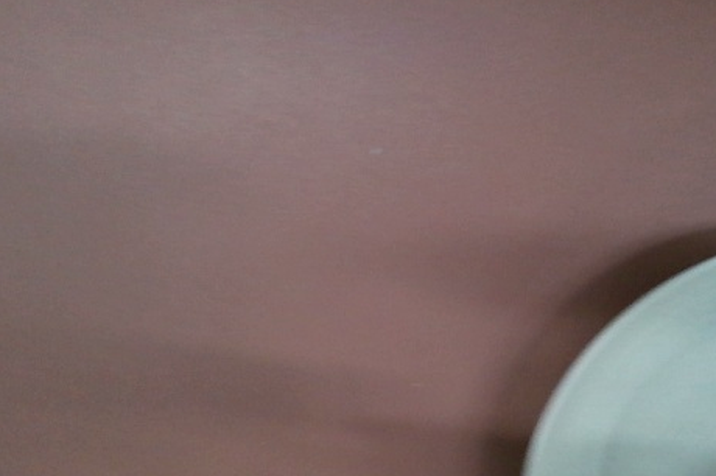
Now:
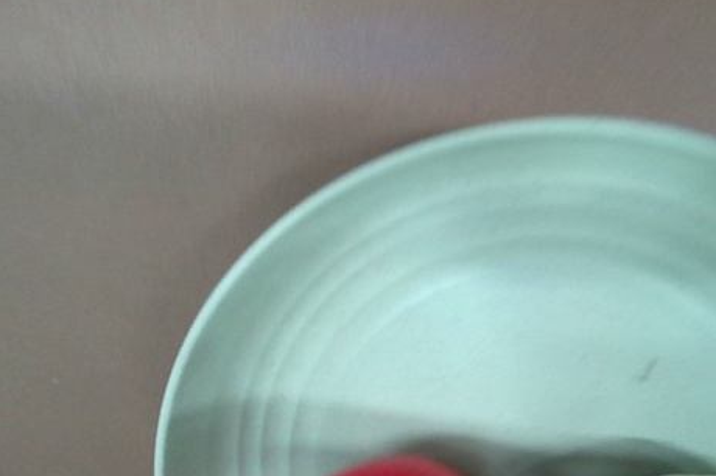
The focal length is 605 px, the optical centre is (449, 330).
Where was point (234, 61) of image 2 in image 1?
[600, 170]
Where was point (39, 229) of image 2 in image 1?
[429, 279]
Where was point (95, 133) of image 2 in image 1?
[488, 213]
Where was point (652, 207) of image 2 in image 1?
out of view
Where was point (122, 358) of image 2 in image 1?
[471, 377]
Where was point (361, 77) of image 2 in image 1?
[689, 185]
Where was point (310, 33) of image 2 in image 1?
[657, 155]
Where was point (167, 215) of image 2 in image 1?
[530, 273]
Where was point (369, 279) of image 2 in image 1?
[684, 324]
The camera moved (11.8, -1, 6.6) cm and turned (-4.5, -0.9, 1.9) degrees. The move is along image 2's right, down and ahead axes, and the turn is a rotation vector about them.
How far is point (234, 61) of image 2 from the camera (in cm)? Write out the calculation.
In image 1: (600, 170)
Lens distortion: small
Without the rotation = (600, 170) rotated by (4.5, 0.9, -1.9) degrees = (608, 112)
Shift in x = 608 - 234 = 374 px
Pixels from centre = 608 - 449 = 159 px
Depth = (focal length · move right - pixels from centre · move ahead) / shift = (605 · 11.8 - 159 · 6.6) / 374 = (7139 - 1049.4) / 374 = 6089.6 / 374 = 16.3 cm
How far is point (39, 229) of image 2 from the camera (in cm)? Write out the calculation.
In image 1: (429, 279)
Lens distortion: small
Without the rotation = (429, 279) rotated by (4.5, 0.9, -1.9) degrees = (436, 231)
Shift in x = 436 - 39 = 397 px
Pixels from centre = 436 - 449 = -13 px
Depth = (focal length · move right - pixels from centre · move ahead) / shift = (605 · 11.8 - (-13) · 6.6) / 397 = (7139 - (-85.8)) / 397 = 7224.8 / 397 = 18.2 cm
